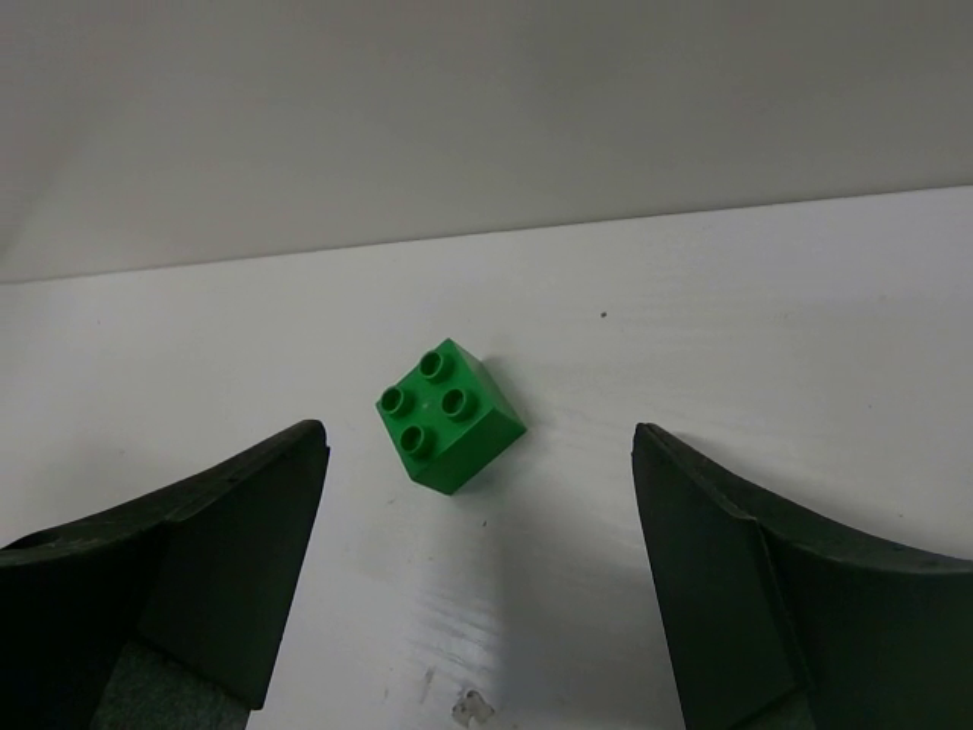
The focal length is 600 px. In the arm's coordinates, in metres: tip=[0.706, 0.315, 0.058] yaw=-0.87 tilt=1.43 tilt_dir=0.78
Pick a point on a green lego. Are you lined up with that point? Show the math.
Green lego: pixel (450, 422)
Going straight down, the gripper lands at: (530, 472)
Offset right in the image ≈ -0.014 m
Offset up in the image ≈ 0.011 m
Image right, in the arm's axes = (cos(yaw), sin(yaw)) = (cos(-0.87), sin(-0.87)) = (0.645, -0.764)
Image up, in the arm's axes = (-sin(yaw), cos(yaw)) = (0.764, 0.645)
Move = offset right · image right + offset up · image up = -0.014 · (0.645, -0.764) + 0.011 · (0.764, 0.645) = (-0.001, 0.018) m
New position = tip + move = (0.706, 0.315) + (-0.001, 0.018) = (0.705, 0.333) m
Length of the move = √((-0.001)² + 0.018²) = 0.018 m
Lined up (within 0.02 m)? 0.018 < 0.02, so yes
